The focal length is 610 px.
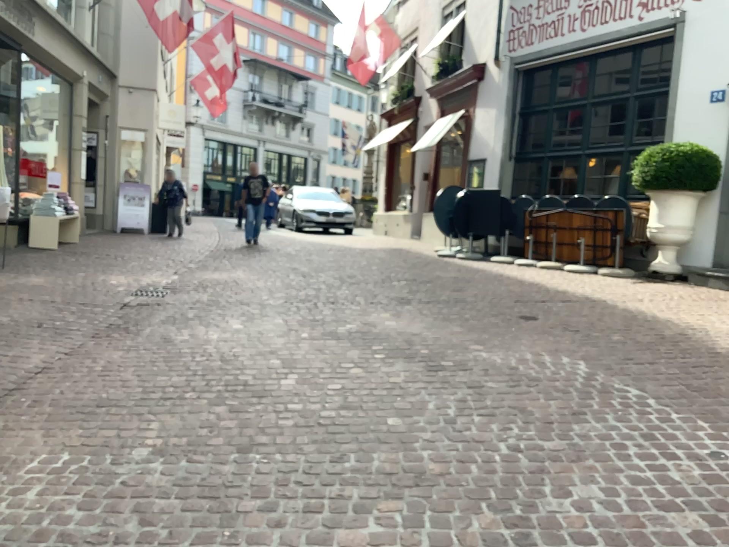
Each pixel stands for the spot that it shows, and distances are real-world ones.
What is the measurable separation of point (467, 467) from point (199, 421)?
1.41m

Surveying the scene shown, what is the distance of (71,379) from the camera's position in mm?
3865

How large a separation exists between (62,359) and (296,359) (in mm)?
1619

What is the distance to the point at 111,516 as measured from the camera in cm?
234

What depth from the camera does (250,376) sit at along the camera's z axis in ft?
12.8

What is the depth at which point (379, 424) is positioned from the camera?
3.17 m

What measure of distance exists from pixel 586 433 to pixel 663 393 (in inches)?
34.4

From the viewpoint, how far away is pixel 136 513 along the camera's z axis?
7.74 feet

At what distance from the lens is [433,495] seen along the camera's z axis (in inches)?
97.6

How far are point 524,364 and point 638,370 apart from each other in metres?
0.73

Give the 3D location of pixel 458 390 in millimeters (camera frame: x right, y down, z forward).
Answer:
(597, 697, 3666)

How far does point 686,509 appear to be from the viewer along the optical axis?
2.38 meters

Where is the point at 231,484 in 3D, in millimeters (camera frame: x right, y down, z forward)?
(-536, 881, 2566)

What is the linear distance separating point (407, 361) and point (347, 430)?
1.20 m

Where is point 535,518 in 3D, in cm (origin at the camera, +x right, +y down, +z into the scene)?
(67, 93, 232)

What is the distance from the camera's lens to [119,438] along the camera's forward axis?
3.01 m

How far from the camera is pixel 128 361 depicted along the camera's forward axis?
4.17m
